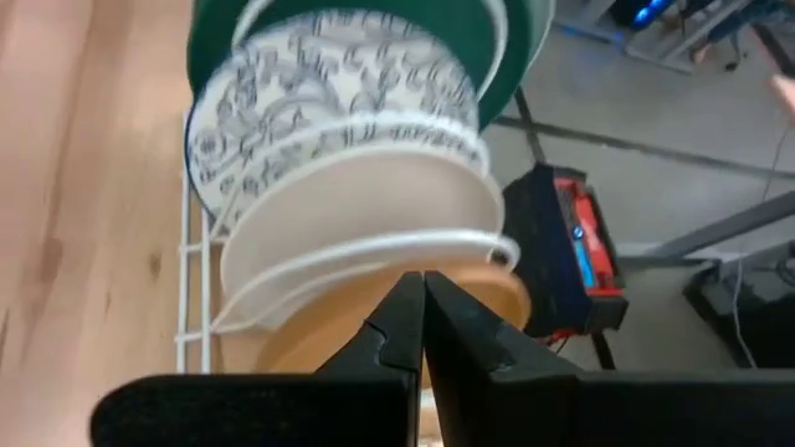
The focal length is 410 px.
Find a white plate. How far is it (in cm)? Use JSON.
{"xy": [379, 190], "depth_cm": 22.6}
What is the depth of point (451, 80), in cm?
28.2
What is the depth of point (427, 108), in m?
0.303
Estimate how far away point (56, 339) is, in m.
0.271
